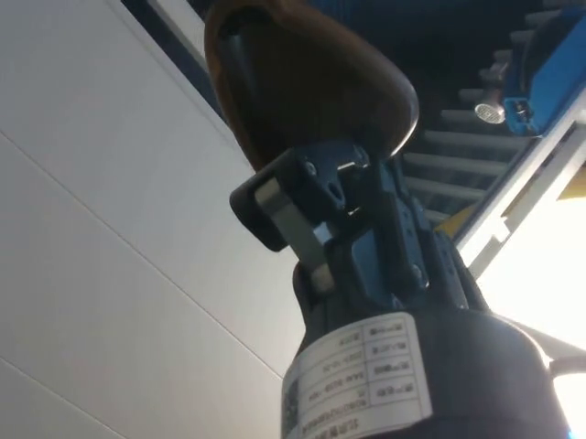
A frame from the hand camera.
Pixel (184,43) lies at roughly 5.6ft from the camera.
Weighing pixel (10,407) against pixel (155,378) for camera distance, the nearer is pixel (10,407).
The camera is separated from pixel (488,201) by 8.9ft.
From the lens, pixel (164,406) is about 4.9ft away.
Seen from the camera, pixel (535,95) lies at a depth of 7.4ft.
